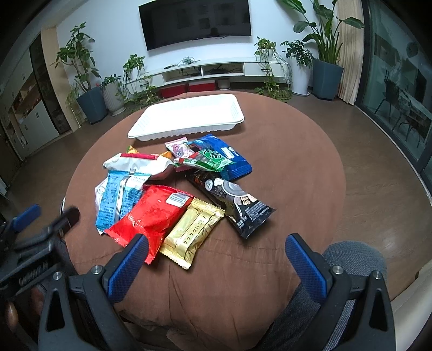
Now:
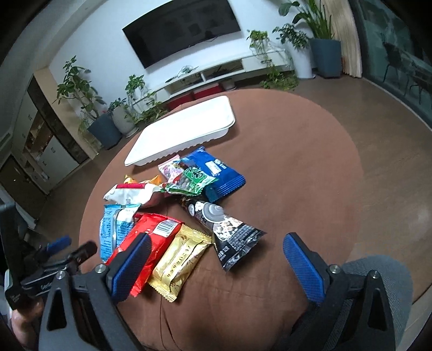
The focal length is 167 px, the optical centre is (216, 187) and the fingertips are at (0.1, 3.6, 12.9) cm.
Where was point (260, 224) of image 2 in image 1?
[269, 204]
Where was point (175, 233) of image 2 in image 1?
[187, 205]
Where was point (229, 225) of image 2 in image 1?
[247, 199]
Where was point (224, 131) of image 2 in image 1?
[231, 125]
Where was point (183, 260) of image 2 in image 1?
[199, 228]
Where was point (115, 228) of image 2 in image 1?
[123, 193]
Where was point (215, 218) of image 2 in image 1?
[235, 193]
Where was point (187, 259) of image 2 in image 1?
[203, 228]
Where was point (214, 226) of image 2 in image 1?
[235, 199]
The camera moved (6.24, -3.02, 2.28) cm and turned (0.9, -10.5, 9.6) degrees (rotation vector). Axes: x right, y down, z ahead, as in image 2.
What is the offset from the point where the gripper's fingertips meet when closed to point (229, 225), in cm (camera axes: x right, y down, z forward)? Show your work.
In image 1: (247, 199)
Lens distortion: small
Corrected for the turn = (247, 199) rotated by (-0.9, 10.5, -9.6) degrees = (282, 194)
Parallax in x = 282 - 229 = 53 px
Pixels from centre = 282 - 216 = 66 px
Depth = (focal length * move right - pixels from centre * move ahead) / parallax = (167 * 6.24 - 66 * 2.28) / 53 = (1042.08 - 150.48) / 53 = 891.6 / 53 = 16.8 cm
Right of the camera = (x - centre x) * depth / focal length = (229 - 216) * 16.8 / 167 = 1.3 cm
Down from the camera = (y - centre y) * depth / focal length = (225 - 187) * 16.8 / 167 = 3.8 cm
From the fingertips = (right, down, depth) - fingertips = (1.3, 3.8, 16.8) - (0.1, 3.6, 12.9) = (1.2, 0.2, 3.9) cm
Would closing now pinch that exact spot? no
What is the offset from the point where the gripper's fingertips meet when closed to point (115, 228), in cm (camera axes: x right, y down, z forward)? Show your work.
In image 1: (123, 193)
Lens distortion: too large to triangulate
Estimated depth ~ 21.7 cm
Right of the camera ~ -15.4 cm
Down from the camera ~ 6.2 cm
From the fingertips = (right, down, depth) - fingertips = (-15.4, 6.2, 21.7) - (0.1, 3.6, 12.9) = (-15.5, 2.6, 8.8) cm
Would closing now pinch that exact spot? no
